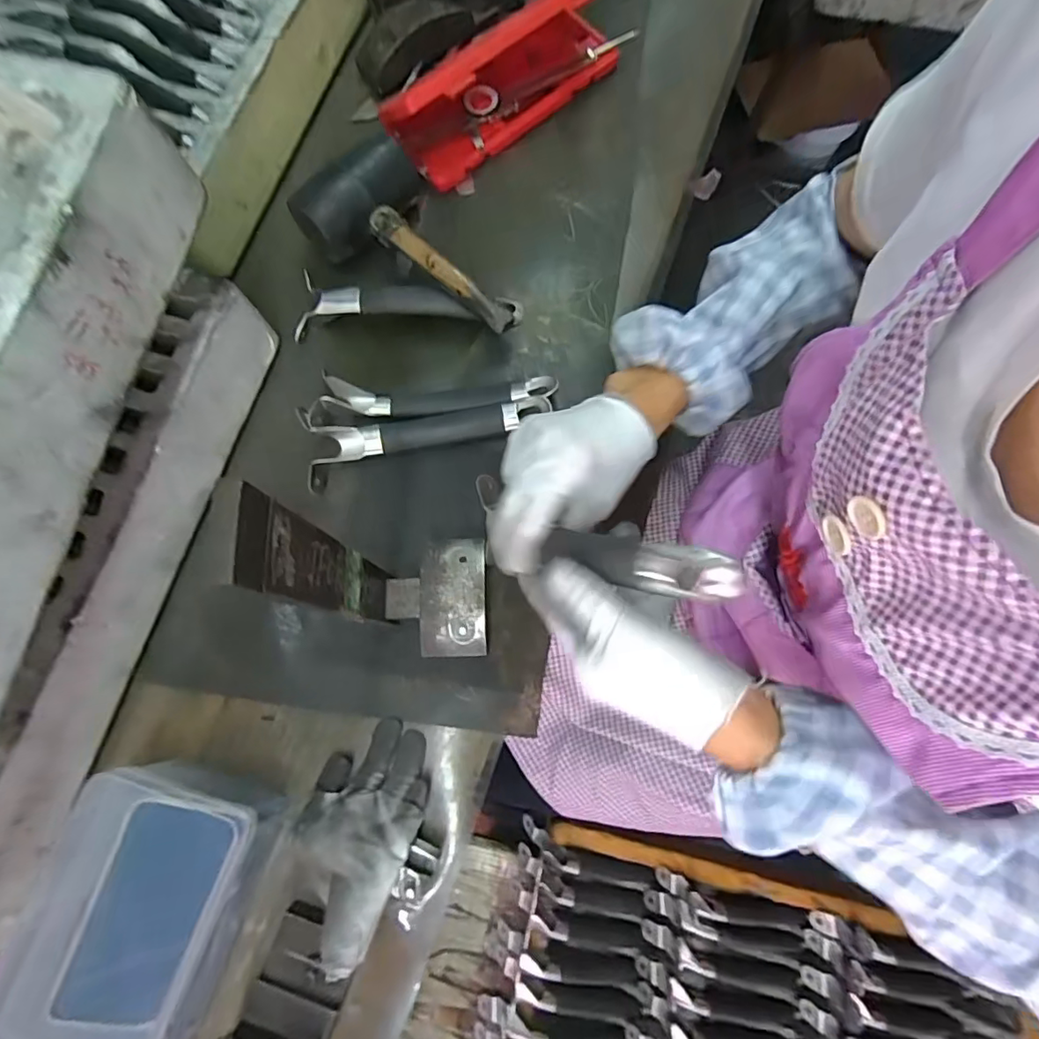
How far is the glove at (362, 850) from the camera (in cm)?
39.6
